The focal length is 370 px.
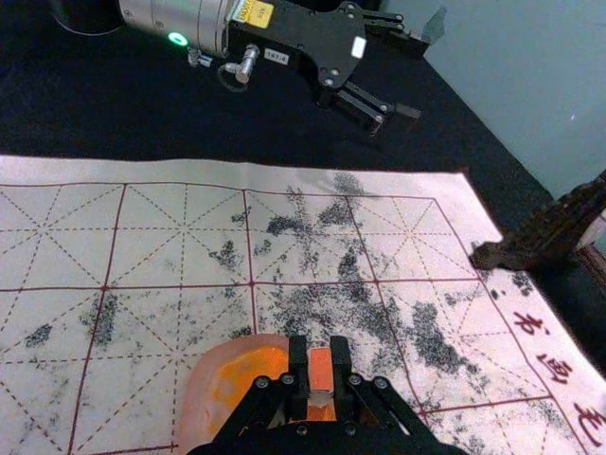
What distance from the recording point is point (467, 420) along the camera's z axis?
0.232 metres

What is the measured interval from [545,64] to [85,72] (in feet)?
1.766

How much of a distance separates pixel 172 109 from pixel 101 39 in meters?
0.188

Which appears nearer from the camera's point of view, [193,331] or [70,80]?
[193,331]

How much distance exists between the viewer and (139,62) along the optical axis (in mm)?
459

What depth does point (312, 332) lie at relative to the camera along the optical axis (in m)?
0.257

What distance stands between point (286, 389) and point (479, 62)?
1.867 feet

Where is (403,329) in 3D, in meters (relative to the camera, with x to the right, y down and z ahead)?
(0.075, 0.074, 0.272)

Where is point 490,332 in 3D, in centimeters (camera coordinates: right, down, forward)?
(14.5, 8.0, 28.4)

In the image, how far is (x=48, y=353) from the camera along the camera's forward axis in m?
0.214

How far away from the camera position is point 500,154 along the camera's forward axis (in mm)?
472

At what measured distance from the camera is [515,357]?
27.3cm

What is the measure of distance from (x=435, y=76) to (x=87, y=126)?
519 millimetres

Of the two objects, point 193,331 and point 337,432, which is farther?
point 193,331

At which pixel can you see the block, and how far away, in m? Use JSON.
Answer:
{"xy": [319, 369], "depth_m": 0.153}

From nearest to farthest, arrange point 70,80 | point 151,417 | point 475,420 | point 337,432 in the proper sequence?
point 337,432
point 151,417
point 475,420
point 70,80

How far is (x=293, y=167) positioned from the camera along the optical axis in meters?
0.374

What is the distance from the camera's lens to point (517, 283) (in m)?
0.325
